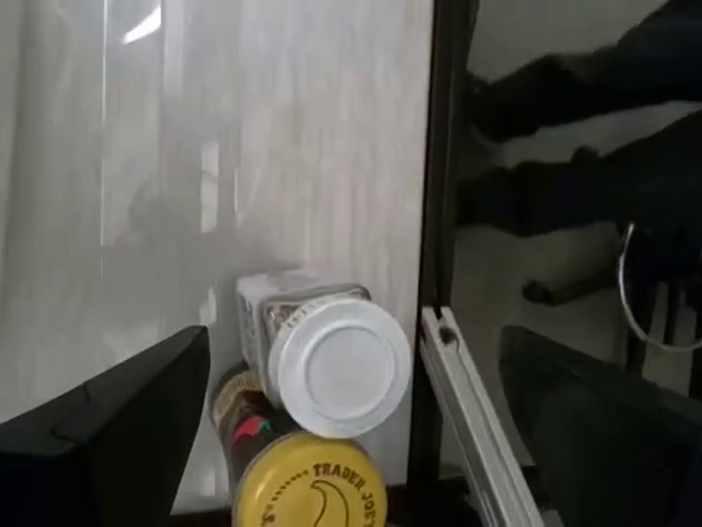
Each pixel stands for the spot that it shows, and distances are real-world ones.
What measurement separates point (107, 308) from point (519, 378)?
0.200 meters

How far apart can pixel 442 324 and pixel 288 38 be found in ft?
0.601

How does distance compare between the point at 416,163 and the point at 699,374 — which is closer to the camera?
the point at 416,163

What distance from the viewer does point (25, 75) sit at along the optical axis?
7.98 inches

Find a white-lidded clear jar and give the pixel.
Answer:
(347,365)

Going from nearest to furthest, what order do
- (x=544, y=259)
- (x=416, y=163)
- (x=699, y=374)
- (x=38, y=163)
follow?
(x=38, y=163)
(x=416, y=163)
(x=544, y=259)
(x=699, y=374)

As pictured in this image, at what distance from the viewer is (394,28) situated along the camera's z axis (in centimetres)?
26.9

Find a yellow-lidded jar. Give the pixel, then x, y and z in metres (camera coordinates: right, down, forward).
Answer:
(312, 491), at (-0.013, 0.074, 0.152)

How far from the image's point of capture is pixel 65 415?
0.201 feet

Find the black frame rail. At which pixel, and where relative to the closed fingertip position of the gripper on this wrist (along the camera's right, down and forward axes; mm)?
(439, 220), offset (51, -46, 184)

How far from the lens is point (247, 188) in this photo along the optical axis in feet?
0.807

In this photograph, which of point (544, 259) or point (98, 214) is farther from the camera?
point (544, 259)

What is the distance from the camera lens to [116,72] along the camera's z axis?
0.710ft

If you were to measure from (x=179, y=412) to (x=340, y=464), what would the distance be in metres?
0.085

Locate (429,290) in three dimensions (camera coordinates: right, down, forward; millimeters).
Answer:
(47, 17, 295)

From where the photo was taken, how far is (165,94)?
226mm

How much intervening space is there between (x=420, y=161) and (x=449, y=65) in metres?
0.059

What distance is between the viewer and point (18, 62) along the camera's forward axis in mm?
200

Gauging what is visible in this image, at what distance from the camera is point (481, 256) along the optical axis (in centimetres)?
128.7

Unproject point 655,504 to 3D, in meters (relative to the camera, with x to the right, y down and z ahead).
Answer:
(0.041, 0.033, 0.067)
